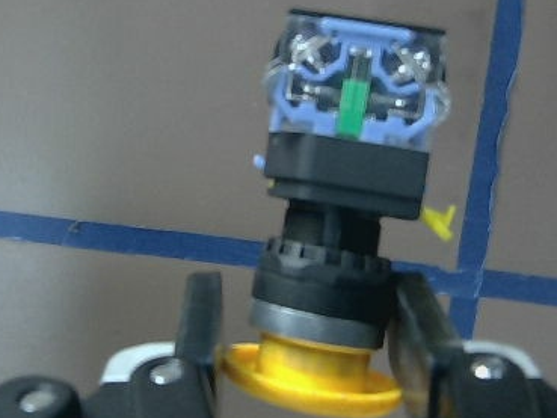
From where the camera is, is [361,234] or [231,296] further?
[231,296]

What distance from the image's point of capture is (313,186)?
13.9cm

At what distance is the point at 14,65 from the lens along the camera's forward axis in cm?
22.6

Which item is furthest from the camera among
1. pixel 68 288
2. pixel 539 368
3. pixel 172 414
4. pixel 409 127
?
pixel 539 368

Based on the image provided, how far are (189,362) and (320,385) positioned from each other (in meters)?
0.031

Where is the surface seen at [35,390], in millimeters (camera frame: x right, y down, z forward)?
(-37, 27, 109)

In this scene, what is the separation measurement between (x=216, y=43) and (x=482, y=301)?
0.149 meters

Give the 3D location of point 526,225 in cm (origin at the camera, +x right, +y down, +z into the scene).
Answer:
(9.7, 0.6, 28.2)

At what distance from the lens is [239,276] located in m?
0.267

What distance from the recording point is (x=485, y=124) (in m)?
0.264

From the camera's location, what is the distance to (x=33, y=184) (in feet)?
0.791

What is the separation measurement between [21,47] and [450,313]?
0.626 ft

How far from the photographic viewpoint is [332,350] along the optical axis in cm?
13.7

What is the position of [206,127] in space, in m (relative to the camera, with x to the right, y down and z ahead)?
(-0.025, -0.028, 0.245)

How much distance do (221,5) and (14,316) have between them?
0.134m

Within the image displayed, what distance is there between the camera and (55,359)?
26.6 cm

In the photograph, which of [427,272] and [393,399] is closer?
[393,399]

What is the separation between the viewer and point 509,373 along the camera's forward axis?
0.369 feet

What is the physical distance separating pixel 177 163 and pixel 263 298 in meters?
0.116

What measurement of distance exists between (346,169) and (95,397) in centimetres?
6.1

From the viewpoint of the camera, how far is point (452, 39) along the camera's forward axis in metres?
0.250

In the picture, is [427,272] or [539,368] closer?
[427,272]

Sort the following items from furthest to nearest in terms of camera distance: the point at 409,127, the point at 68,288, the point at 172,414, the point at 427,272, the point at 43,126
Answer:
the point at 427,272 → the point at 68,288 → the point at 43,126 → the point at 409,127 → the point at 172,414
